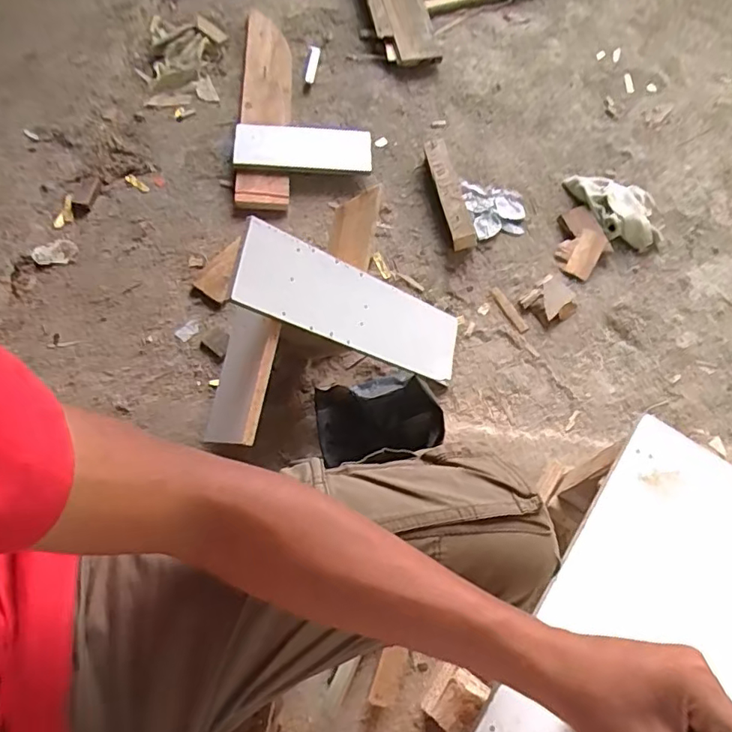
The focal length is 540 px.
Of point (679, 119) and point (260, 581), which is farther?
point (679, 119)

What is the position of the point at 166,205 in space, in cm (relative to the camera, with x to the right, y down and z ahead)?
(-37.9, -30.4, 101.6)

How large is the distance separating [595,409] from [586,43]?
0.963 meters

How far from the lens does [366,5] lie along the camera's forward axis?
50.85 inches

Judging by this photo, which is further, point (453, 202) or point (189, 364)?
point (453, 202)

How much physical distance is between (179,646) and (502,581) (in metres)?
0.246

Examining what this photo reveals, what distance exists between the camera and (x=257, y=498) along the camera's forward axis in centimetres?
33.4

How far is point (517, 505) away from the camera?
1.328 feet

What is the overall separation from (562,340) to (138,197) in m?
0.833

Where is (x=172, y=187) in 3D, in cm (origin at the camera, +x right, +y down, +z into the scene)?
(-37.2, -34.3, 103.2)

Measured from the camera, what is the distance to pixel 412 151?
112.2 centimetres

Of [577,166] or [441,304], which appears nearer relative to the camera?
[441,304]

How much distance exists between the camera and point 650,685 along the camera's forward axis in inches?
11.61

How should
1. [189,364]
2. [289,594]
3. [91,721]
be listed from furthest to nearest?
1. [189,364]
2. [91,721]
3. [289,594]

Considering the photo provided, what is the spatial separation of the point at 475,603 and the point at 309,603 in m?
0.104

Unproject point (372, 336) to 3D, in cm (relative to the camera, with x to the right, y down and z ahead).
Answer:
(1.0, -4.5, 81.3)

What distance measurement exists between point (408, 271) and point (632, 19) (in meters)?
1.009

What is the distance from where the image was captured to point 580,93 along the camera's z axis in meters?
1.219

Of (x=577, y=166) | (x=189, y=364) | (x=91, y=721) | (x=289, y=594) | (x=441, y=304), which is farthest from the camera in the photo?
(x=577, y=166)

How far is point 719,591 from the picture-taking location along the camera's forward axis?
1.757ft

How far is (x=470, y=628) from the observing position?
323mm

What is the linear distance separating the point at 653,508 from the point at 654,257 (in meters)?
0.649

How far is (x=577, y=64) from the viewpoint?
49.19 inches
